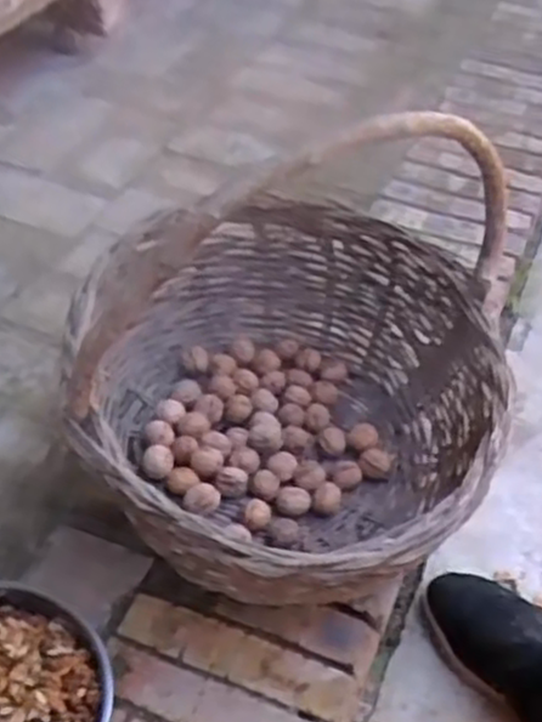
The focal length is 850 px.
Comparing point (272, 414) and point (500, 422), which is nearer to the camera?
point (500, 422)

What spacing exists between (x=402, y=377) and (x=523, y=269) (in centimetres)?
40.3

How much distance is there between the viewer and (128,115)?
1.423 metres

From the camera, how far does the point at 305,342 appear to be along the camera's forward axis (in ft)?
3.345

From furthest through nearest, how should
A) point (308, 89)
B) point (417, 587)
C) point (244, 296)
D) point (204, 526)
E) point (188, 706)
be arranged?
1. point (308, 89)
2. point (244, 296)
3. point (417, 587)
4. point (188, 706)
5. point (204, 526)

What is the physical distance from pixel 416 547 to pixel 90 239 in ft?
2.367

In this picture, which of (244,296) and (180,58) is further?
(180,58)

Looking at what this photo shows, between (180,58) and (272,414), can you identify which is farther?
(180,58)

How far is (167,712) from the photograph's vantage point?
2.390 ft

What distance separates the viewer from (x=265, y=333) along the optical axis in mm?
1016

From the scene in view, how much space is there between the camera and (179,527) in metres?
0.648

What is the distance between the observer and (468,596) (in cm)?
83.4

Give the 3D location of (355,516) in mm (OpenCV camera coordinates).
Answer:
(88, 163, 872)

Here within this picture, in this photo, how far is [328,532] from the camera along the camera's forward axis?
2.815 ft

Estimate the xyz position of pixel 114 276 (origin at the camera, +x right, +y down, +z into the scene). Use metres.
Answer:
(-0.150, -0.080, 0.848)

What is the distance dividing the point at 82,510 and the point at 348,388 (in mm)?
328

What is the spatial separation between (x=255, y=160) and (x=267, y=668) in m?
0.852

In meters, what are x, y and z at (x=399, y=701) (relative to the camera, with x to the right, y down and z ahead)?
(0.123, 0.327, 0.781)

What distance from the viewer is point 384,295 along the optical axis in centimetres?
95.2

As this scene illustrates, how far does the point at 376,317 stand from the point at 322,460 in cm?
17.7

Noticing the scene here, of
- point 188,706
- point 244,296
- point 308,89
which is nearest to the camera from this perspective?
point 188,706

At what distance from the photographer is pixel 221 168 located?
1.378m

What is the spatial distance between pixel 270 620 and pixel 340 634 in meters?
0.068
